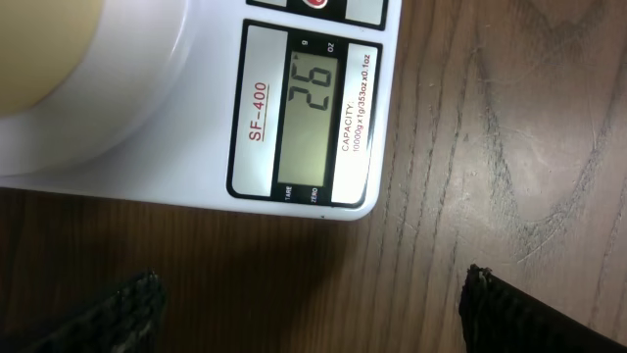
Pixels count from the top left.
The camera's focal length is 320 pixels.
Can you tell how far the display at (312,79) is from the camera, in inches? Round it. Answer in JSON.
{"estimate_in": 5}
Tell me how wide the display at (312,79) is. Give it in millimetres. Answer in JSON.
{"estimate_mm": 18}
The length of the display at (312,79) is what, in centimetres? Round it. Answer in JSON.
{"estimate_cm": 5}
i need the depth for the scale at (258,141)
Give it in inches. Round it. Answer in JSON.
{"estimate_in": 5}
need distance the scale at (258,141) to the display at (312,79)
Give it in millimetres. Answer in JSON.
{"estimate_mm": 33}
